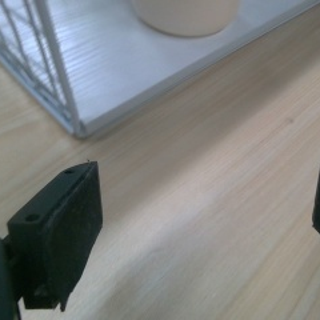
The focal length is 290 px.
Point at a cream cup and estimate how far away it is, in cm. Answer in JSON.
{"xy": [186, 16], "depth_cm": 20.7}
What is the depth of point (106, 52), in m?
0.202
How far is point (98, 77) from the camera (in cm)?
18.7
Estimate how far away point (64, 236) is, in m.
0.072
